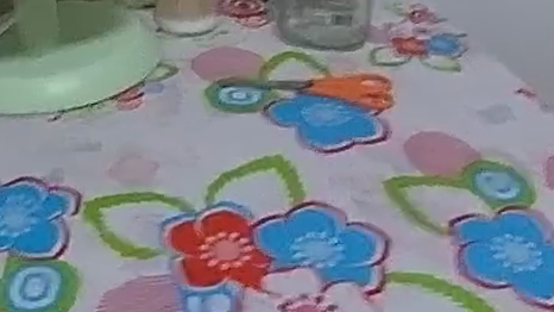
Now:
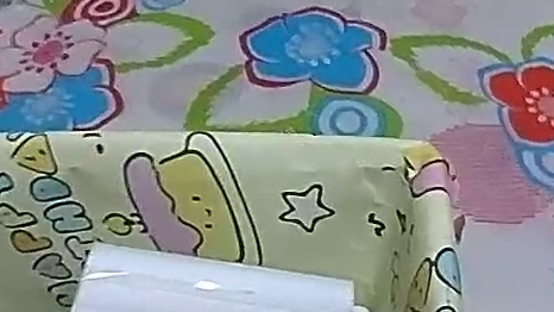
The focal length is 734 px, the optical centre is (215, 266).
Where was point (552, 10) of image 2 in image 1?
[243, 151]
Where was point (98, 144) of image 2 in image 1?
out of view
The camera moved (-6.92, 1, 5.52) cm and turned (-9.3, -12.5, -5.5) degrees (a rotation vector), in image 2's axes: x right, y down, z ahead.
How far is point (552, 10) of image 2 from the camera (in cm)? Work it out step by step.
Same point in image 1: (243, 151)
Lens distortion: too large to triangulate
Depth ≈ 37.5 cm
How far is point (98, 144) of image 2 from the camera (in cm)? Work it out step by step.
Same point in image 1: out of view, so can't triangulate
Depth ≈ 18.5 cm
